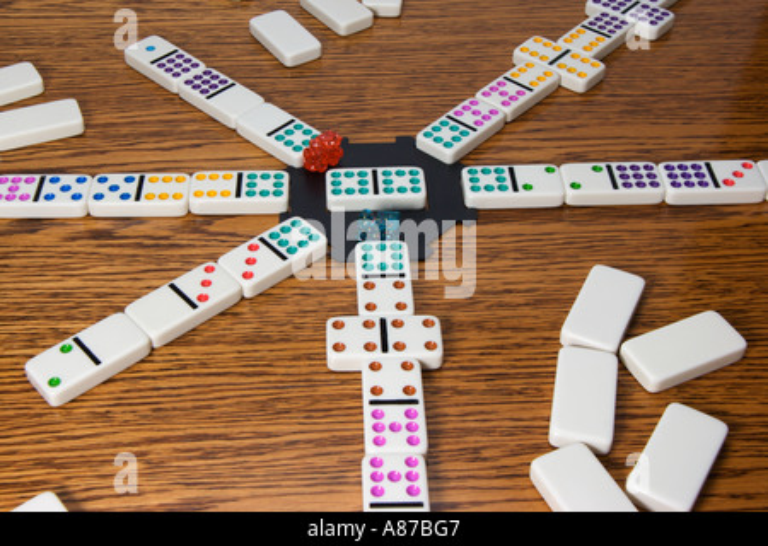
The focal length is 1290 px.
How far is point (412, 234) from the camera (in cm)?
58.4
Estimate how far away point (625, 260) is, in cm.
57.8
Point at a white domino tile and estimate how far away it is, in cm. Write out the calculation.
Pixel: (681, 350)
Endpoints: (627, 365), (739, 335)
Size in the image = √((739 - 627)² + (365 - 335)²) = 116 px
True size ≈ 4.8 cm
Distance from the camera = focal length · true size / size in the image = 1290 · 4.8 / 116 = 53.4 cm
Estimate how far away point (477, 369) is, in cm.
53.3
